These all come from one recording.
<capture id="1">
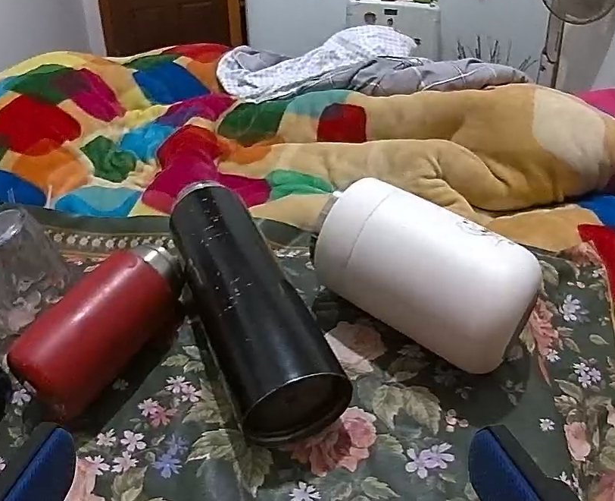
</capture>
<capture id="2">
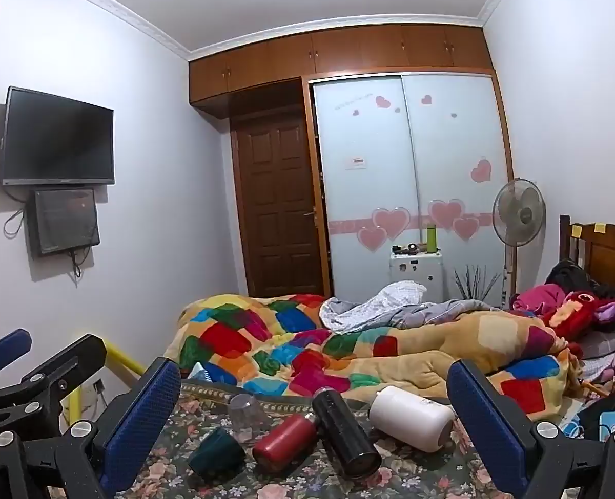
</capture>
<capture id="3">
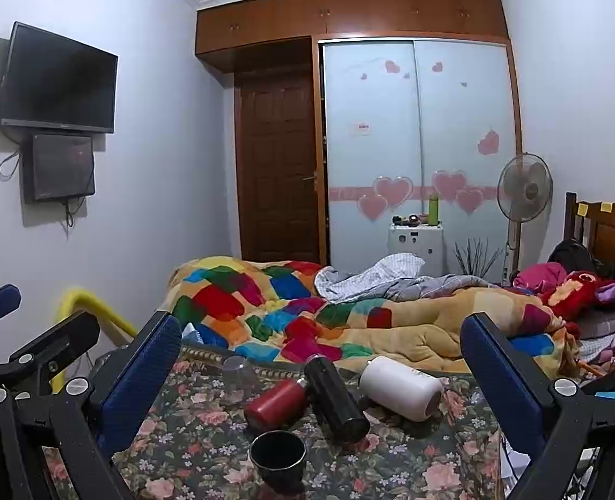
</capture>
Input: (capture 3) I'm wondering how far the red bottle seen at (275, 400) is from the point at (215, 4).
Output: approx. 287.9 cm
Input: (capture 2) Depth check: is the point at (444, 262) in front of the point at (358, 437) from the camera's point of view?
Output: no
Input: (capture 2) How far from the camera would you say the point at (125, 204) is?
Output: approx. 165.8 cm
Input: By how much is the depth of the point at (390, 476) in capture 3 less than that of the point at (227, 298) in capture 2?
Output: 90.0 cm
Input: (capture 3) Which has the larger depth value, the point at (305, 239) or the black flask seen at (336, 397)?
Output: the point at (305, 239)
